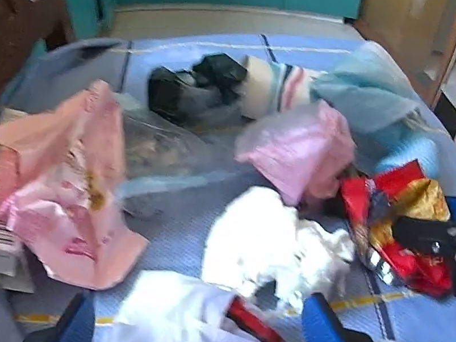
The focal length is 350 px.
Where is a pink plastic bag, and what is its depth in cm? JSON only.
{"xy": [300, 147], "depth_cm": 17.5}
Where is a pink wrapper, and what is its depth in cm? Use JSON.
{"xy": [61, 170], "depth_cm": 17.9}
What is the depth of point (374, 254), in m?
0.18
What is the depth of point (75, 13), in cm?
102.6
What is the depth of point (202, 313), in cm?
12.2
